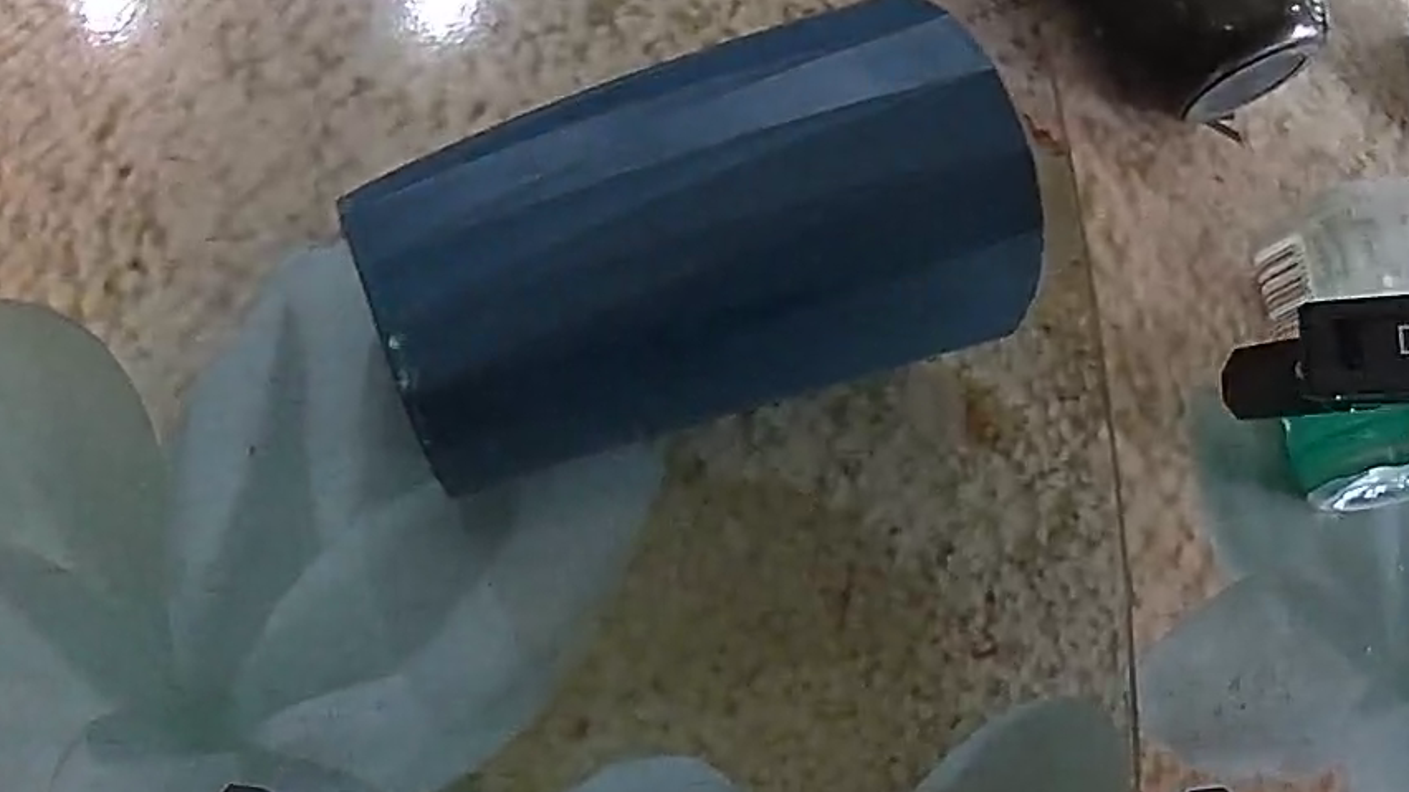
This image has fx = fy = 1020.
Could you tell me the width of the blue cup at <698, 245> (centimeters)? 6.4
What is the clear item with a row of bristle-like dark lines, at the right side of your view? A clear object with a barcode-like striped patch
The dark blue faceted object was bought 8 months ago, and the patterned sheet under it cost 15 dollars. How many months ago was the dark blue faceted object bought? It was bought 8 months ago.
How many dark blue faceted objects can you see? There is one dark blue faceted object.
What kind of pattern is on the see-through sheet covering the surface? Pale green leaf or petal shapes
